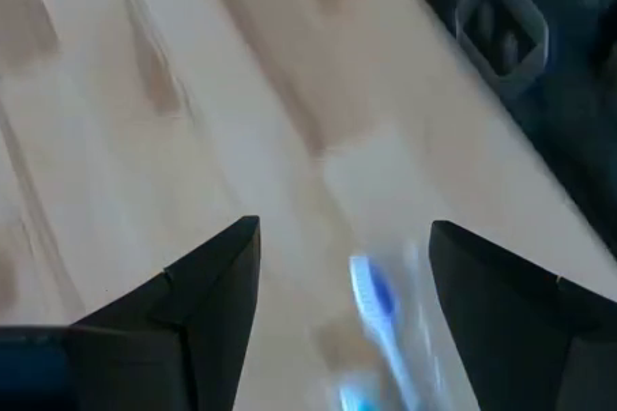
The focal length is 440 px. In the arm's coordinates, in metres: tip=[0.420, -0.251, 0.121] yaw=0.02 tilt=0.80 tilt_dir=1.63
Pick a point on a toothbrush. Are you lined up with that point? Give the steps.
Toothbrush: at (372, 289)
Where the gripper would land if lowered vertically: (338, 307)
Gap right in the image ≈ 0.015 m
Gap up in the image ≈ 0.008 m
Image right, in the arm's axes = (cos(yaw), sin(yaw)) = (cos(0.02), sin(0.02)) = (1.000, 0.020)
Image up, in the arm's axes = (-sin(yaw), cos(yaw)) = (-0.020, 1.000)
Move = gap right * image right + gap up * image up = 0.015 * (1.000, 0.020) + 0.008 * (-0.020, 1.000) = (0.015, 0.008) m
Goal = tip + move = (0.420, -0.251) + (0.015, 0.008) = (0.435, -0.243) m
Distance to move = sqrt(0.015^2 + 0.008^2) = 0.017 m
Lined up (within 0.02 m)? 0.017 < 0.02, so yes
